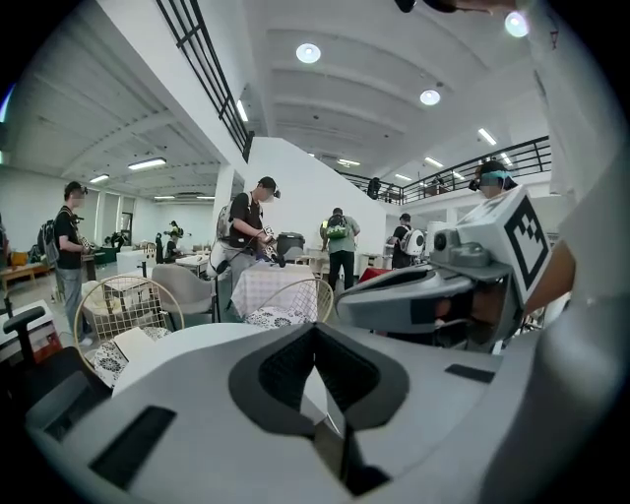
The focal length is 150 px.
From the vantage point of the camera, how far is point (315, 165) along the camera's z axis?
11.738 ft

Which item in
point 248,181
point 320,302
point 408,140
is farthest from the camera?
point 408,140

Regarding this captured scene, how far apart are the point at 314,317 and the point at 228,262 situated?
1.023 metres

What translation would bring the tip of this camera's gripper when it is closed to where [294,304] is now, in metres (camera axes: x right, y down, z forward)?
(-0.168, 0.403, 1.107)

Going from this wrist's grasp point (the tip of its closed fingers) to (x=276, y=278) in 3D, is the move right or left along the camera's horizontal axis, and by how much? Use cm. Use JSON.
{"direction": "left", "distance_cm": 32.1}

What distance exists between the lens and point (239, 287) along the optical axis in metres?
1.153

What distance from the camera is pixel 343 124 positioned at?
4883 millimetres

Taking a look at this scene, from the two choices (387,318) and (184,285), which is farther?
(184,285)

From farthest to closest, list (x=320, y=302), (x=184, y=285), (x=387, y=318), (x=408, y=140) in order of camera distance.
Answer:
(x=408, y=140)
(x=320, y=302)
(x=184, y=285)
(x=387, y=318)

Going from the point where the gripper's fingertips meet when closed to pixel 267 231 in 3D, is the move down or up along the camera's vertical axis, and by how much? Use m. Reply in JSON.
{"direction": "up", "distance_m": 0.226}

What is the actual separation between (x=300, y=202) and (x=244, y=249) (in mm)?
2521

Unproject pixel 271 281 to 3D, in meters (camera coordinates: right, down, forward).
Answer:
(-0.353, 0.250, 1.197)

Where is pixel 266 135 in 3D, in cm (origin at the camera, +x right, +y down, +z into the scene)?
(-185.6, -454.6, 482.7)

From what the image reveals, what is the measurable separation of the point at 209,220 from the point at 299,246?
4475 mm

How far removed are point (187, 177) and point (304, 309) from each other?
5075 mm

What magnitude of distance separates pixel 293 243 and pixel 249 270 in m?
1.719

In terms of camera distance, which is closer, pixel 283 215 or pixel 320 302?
pixel 320 302

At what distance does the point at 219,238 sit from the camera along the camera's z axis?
4.526 ft

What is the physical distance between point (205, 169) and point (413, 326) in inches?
171.58

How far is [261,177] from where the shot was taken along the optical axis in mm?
3435

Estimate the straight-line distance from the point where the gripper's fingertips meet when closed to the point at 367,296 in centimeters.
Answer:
3.8

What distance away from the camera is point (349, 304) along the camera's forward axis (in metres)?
0.109

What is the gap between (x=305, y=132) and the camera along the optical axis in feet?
18.187

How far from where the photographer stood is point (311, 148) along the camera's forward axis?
655.8 cm

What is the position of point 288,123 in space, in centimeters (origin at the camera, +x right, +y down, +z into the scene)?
(-103.1, -532.5, 504.1)

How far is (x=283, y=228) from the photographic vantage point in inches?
139.31

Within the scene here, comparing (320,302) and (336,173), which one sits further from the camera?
(336,173)
